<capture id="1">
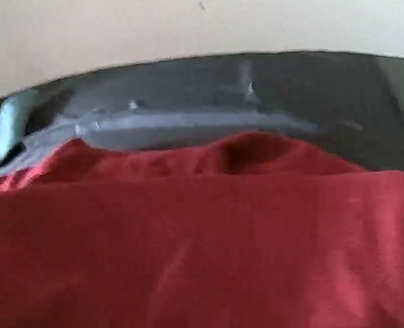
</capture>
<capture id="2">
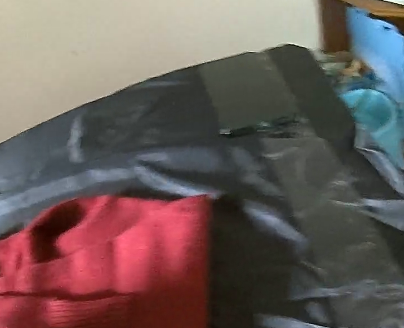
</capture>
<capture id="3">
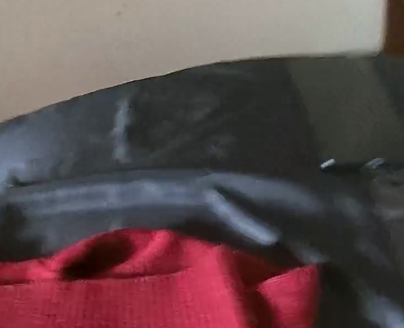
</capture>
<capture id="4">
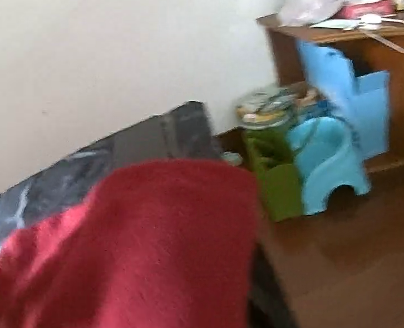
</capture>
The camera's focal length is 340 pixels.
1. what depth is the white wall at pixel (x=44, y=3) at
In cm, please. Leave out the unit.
106
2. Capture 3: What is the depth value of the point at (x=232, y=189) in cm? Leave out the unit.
22
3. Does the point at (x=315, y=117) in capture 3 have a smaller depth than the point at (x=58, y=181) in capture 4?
yes
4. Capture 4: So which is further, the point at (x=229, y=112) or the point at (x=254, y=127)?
point at (x=229, y=112)
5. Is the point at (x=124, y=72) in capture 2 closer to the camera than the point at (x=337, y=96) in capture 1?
no
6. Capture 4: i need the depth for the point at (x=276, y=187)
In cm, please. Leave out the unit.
107
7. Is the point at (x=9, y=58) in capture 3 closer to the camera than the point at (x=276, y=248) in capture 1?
no
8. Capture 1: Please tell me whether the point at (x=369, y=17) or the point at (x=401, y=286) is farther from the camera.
point at (x=369, y=17)
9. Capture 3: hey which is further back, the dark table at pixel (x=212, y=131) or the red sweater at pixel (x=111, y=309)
dark table
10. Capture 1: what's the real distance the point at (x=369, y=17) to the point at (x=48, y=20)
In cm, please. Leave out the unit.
116
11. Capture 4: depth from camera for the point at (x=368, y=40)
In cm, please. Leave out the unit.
95
